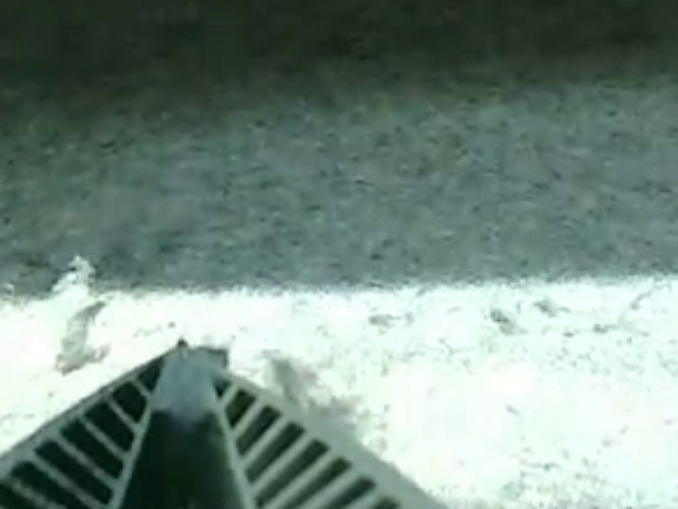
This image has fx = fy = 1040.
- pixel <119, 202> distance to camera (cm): 34.2
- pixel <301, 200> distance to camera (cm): 33.9
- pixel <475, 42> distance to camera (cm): 41.2
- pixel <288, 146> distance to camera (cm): 36.3
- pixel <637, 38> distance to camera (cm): 41.0
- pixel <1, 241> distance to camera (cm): 32.8
